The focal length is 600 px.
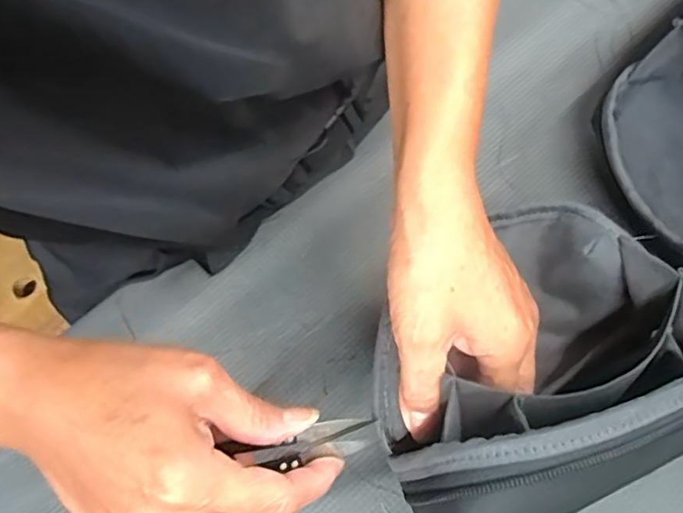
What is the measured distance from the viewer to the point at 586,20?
0.438 metres

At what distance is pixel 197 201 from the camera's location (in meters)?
0.285

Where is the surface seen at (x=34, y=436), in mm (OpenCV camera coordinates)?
(-107, 66, 236)

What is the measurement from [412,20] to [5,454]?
1.092 feet

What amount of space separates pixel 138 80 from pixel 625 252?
8.88 inches

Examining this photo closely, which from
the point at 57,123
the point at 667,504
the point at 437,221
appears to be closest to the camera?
the point at 57,123

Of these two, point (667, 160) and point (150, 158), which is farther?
point (667, 160)

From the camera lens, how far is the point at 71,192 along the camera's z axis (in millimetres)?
234

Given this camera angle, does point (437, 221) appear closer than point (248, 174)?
Yes

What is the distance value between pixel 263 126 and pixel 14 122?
114 mm

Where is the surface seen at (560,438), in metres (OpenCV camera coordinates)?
(0.078, 0.065, 0.200)

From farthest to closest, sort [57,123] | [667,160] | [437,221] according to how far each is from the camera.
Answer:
[667,160] > [437,221] > [57,123]

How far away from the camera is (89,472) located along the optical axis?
0.227 m

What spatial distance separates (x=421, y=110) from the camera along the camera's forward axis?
0.248 m

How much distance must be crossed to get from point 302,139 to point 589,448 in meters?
0.205

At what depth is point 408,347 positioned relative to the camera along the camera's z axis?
241 millimetres

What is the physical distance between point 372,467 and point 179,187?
0.585ft

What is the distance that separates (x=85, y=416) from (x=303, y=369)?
0.160 metres

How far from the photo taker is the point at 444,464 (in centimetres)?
21.5

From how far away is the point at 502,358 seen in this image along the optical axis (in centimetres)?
24.6

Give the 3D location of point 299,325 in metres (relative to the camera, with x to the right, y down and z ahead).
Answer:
(-0.023, 0.044, 0.385)

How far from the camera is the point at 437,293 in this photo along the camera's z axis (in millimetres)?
237

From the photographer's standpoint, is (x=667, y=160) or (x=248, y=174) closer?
(x=248, y=174)
